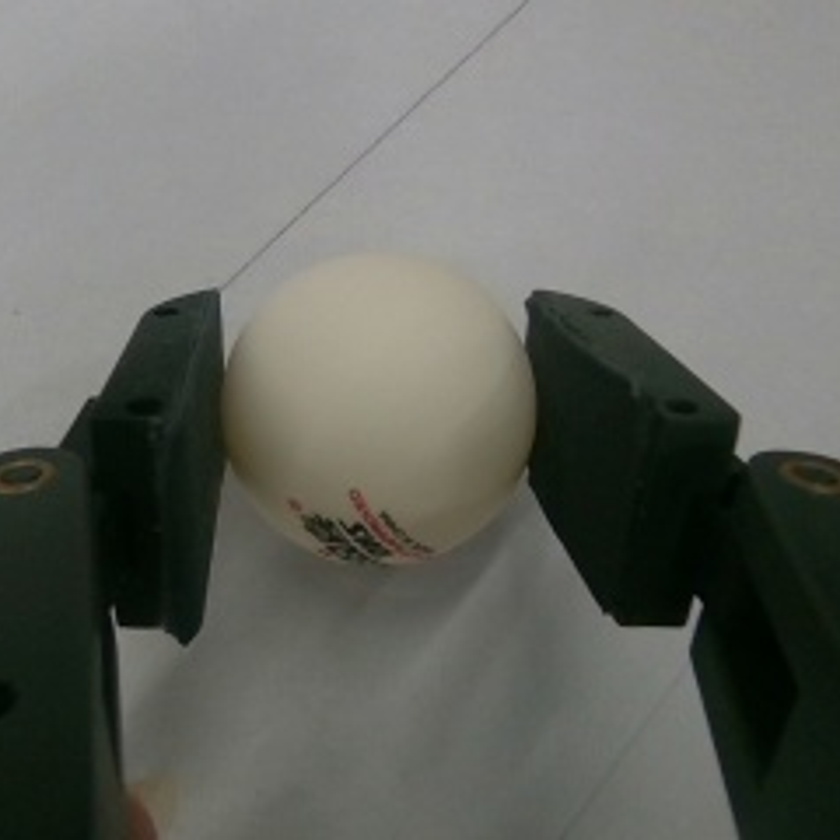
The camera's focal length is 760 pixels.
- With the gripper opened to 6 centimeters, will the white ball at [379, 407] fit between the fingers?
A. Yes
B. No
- A
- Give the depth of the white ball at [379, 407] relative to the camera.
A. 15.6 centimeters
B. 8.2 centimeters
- B
